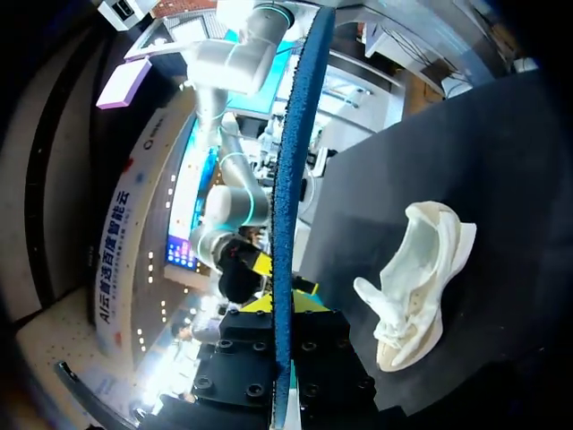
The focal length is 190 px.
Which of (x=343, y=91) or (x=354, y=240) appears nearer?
(x=354, y=240)

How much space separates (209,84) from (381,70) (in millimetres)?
1958

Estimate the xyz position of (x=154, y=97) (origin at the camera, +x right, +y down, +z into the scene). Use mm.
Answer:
(-3869, -3614, 3715)

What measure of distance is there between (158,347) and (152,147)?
6772 mm

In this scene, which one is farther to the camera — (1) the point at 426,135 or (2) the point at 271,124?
(2) the point at 271,124

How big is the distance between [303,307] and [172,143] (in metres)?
6.053

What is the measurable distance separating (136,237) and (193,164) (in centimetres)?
326.8

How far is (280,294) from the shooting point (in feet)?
0.206

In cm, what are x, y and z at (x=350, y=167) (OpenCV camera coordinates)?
(26.8, -21.4, 72.6)

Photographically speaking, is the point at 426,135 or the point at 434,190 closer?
the point at 434,190

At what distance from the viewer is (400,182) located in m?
0.395

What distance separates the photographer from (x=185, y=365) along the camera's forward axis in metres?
3.995

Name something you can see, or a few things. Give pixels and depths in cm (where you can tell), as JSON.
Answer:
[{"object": "shoe", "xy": [421, 279]}, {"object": "insole", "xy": [288, 206], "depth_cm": 5.8}]

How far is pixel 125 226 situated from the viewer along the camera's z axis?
4.303 m

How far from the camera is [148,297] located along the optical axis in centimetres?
510.2

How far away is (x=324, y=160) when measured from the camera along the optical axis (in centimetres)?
304.7

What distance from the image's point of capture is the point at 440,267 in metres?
0.166

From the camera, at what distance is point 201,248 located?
1.316 ft
